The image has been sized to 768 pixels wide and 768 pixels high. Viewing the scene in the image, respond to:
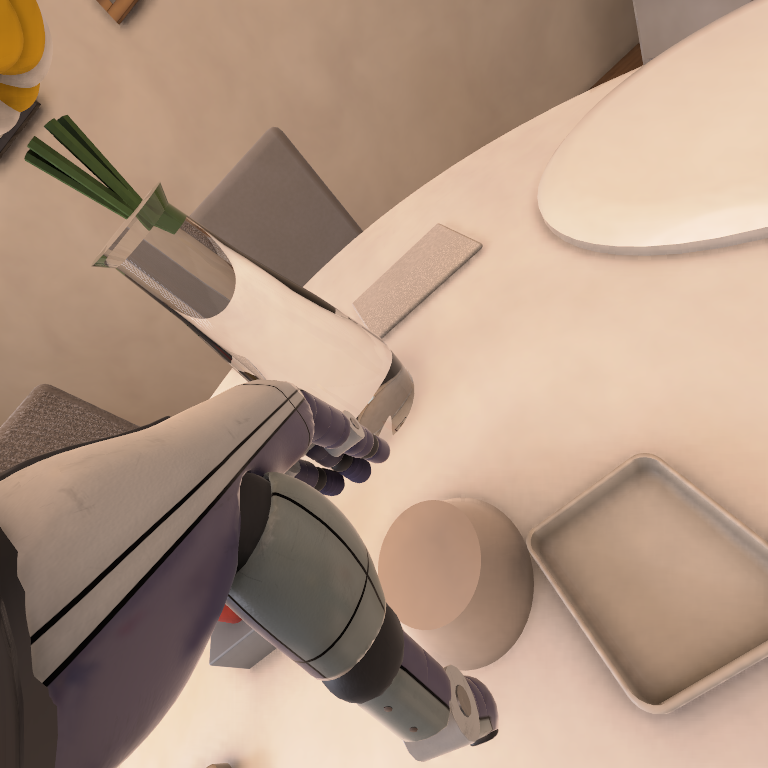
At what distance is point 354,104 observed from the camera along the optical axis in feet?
5.63

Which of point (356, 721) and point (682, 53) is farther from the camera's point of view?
point (682, 53)

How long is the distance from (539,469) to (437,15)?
2186mm

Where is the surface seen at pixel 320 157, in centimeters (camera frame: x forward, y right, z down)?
(179.0, -30.9, -110.3)

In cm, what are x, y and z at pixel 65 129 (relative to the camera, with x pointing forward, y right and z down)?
(21.6, -18.7, -14.9)

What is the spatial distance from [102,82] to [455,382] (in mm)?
1978

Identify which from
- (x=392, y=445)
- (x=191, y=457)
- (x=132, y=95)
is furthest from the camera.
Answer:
(x=132, y=95)

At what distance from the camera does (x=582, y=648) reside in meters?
0.20

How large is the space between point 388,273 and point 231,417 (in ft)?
1.65

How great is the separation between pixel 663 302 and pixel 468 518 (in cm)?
21.7

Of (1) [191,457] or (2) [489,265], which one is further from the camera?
(2) [489,265]

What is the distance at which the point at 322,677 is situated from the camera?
0.269 ft

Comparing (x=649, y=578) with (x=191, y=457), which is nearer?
(x=191, y=457)

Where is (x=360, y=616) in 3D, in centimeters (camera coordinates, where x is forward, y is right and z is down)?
(8.2, -0.5, 5.2)

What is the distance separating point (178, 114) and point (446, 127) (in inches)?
49.10

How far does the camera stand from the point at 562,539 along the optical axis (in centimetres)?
22.7

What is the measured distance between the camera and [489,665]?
21.7cm

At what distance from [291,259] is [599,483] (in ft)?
4.01

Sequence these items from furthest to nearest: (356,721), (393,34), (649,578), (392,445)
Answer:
(393,34) > (392,445) > (356,721) > (649,578)

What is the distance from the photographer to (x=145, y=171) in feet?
5.32

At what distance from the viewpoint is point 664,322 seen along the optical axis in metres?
0.27

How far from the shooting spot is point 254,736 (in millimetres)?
284

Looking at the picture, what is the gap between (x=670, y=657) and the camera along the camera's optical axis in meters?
0.17
